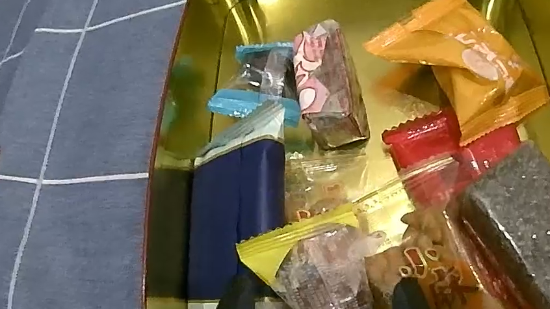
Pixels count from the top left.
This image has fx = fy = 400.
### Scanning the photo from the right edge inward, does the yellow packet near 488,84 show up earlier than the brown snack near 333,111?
Yes

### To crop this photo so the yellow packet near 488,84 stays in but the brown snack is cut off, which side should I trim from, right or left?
Left

